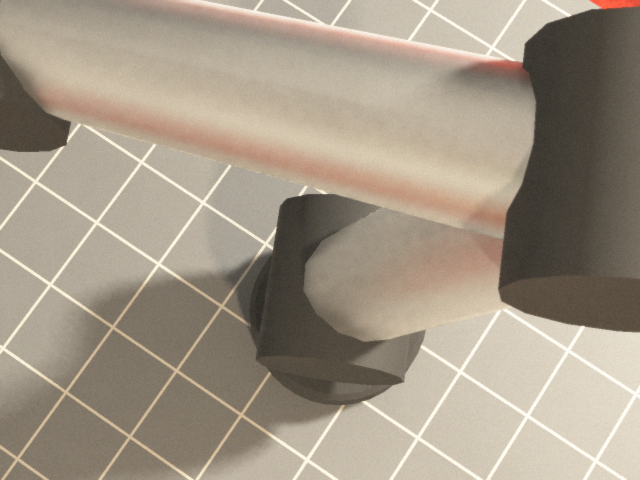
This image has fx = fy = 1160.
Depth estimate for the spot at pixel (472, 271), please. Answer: 51.4 centimetres
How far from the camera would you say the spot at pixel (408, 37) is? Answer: 88.3 centimetres
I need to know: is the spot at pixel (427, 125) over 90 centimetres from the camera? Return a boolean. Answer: false
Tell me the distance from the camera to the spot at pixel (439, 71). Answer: 46.3 centimetres
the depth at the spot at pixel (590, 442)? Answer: 81.0 centimetres
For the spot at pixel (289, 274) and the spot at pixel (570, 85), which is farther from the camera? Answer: the spot at pixel (289, 274)
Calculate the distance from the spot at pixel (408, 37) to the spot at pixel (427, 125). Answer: 44.4 centimetres
